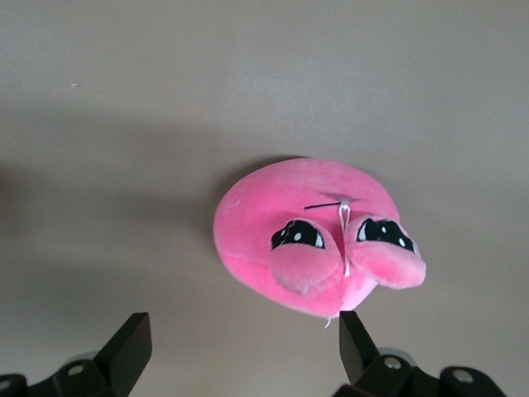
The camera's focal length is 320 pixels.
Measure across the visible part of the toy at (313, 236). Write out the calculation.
Real size: about 16.8 cm
Endpoints: (230, 271), (394, 204)
Size in the image = sqrt((394 - 230)^2 + (271 - 204)^2) = 177 px
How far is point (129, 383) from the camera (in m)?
0.13
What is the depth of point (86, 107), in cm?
34.0
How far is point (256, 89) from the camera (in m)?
0.35
